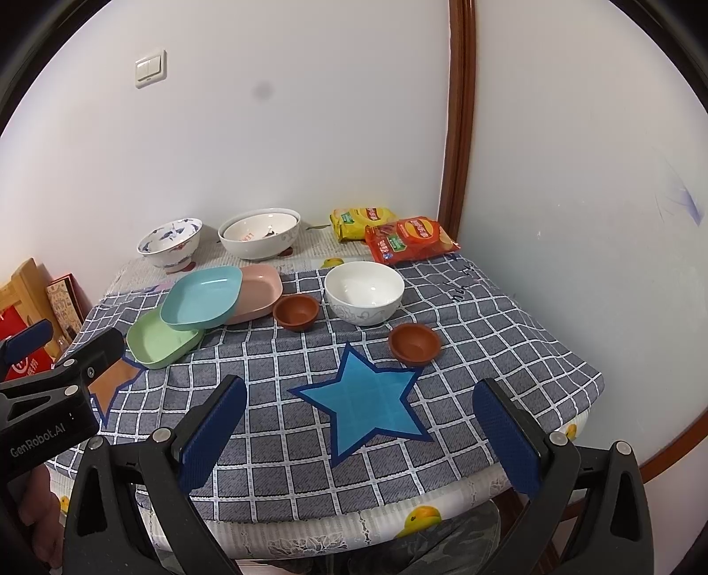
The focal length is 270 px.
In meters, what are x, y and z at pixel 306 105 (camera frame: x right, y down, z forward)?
(-0.129, -0.480, 0.532)

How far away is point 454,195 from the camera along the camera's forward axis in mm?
736

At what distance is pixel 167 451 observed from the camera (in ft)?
0.18

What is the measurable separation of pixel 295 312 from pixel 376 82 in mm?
604

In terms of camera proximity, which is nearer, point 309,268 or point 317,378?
point 317,378

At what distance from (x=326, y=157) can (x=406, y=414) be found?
0.62 m

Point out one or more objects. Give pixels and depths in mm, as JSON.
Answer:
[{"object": "white bowl", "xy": [364, 292], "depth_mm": 456}]

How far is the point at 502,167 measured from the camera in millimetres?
544

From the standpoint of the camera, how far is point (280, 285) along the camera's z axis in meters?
0.46

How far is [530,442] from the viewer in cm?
6.3

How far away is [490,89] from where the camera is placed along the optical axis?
47.2cm

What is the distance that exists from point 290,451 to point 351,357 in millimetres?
157

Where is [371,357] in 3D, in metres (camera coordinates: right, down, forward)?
(0.016, 0.077, 0.373)

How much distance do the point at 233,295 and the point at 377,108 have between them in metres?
0.57

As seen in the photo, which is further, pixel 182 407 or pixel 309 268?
pixel 309 268

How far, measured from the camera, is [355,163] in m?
0.66

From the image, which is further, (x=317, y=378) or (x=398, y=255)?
(x=398, y=255)

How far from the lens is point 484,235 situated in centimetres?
67.8
